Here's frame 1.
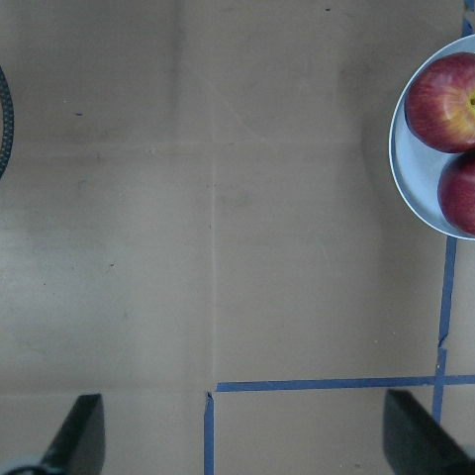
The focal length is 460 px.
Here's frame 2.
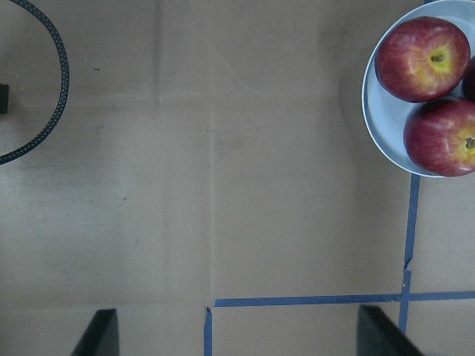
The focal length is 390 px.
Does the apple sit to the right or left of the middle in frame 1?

right

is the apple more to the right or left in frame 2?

right

